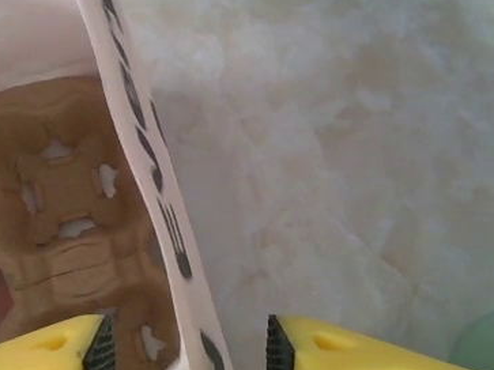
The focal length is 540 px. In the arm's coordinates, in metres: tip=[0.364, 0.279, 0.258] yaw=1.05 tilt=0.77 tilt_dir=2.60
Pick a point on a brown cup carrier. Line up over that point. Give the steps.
Brown cup carrier: at (36, 158)
Where the gripper would land: (182, 325)
Gap right in the picture ~ -0.087 m
Gap up in the picture ~ 0.095 m
Picture right, in the arm's axes = (cos(yaw), sin(yaw)) = (cos(1.05), sin(1.05)) = (0.498, 0.867)
Picture up, in the arm's axes = (-sin(yaw), cos(yaw)) = (-0.867, 0.498)
Move = gap right * picture right + gap up * picture up = -0.087 * (0.498, 0.867) + 0.095 * (-0.867, 0.498) = (-0.126, -0.028) m
Goal = tip + move = (0.364, 0.279) + (-0.126, -0.028) = (0.238, 0.251) m
Distance to move = sqrt((-0.126)**2 + (-0.028)**2) = 0.129 m
Lined up already (within 0.02 m)? 0.129 >= 0.02, so no
